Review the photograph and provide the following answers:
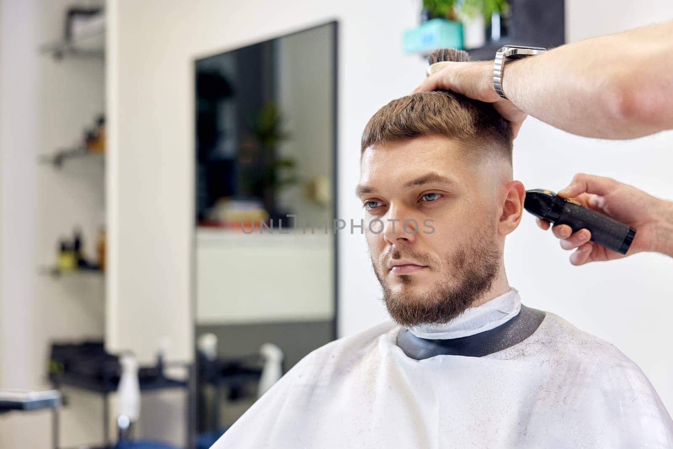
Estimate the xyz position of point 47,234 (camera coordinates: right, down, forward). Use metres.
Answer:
(-1.83, 0.06, 4.22)

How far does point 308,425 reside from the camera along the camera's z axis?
1.35m

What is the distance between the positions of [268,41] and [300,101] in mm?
363

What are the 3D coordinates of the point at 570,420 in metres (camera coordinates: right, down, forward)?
(0.39, 0.33, 1.12)

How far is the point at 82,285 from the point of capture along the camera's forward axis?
4348 mm

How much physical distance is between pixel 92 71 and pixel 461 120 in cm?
373

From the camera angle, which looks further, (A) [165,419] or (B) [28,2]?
(B) [28,2]

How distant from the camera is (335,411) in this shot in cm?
134

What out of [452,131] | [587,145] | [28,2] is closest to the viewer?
[452,131]

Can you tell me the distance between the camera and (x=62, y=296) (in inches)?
168

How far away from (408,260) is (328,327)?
147cm

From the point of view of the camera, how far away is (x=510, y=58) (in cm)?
108

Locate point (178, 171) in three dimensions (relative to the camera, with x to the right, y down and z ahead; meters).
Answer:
(-0.81, -0.27, 3.39)

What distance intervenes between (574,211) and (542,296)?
0.46 m

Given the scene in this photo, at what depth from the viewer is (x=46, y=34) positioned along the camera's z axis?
4.23 m

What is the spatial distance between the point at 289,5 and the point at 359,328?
4.55 ft

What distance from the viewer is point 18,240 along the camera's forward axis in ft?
13.5

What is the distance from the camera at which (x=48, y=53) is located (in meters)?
4.20

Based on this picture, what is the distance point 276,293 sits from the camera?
285 centimetres

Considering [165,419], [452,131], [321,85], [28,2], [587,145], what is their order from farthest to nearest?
1. [28,2]
2. [165,419]
3. [321,85]
4. [587,145]
5. [452,131]

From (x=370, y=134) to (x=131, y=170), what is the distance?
98.5 inches

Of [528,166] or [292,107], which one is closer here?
[528,166]

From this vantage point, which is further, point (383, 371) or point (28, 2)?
point (28, 2)
